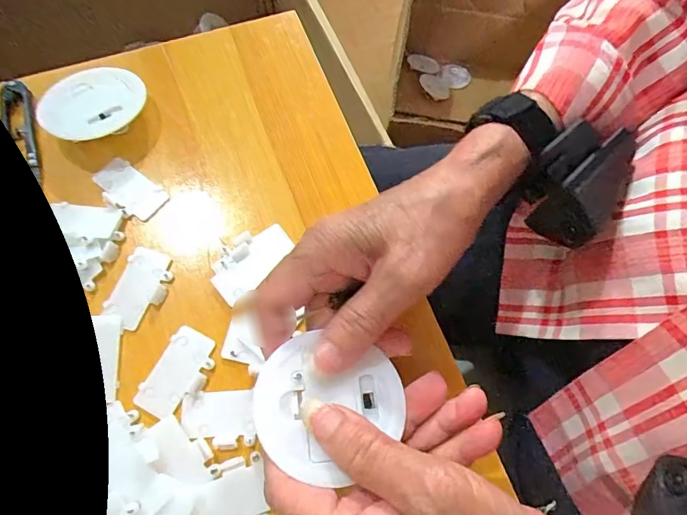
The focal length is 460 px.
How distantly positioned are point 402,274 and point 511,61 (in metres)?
0.919

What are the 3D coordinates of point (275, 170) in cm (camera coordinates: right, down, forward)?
(-4.5, -5.7, 30.6)

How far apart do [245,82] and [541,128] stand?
0.205m

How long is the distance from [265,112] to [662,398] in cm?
28.1

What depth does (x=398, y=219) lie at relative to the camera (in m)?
0.206

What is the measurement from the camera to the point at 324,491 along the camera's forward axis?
18.9cm

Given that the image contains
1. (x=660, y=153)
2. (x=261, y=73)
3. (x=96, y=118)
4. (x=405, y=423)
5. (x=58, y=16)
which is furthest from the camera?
(x=58, y=16)

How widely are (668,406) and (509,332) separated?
97 mm

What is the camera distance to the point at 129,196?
290 mm

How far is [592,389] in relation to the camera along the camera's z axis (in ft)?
0.800

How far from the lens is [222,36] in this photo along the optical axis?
344mm

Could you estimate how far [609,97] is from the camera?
0.796 feet

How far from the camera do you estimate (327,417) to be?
19.8 centimetres

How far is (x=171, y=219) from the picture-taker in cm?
28.7

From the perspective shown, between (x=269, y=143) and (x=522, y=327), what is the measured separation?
20.2cm

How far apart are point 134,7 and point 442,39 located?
21.39 inches

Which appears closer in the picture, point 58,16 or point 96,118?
point 96,118

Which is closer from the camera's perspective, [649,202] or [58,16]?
[649,202]

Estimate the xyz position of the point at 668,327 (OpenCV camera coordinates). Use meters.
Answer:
(0.143, 0.031, 0.204)

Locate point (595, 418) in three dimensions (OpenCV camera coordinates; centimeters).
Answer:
(13.2, 8.5, 24.3)

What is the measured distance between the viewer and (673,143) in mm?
232

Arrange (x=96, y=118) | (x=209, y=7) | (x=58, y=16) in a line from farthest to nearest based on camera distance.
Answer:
(x=209, y=7) → (x=58, y=16) → (x=96, y=118)

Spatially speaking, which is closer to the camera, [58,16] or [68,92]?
[68,92]
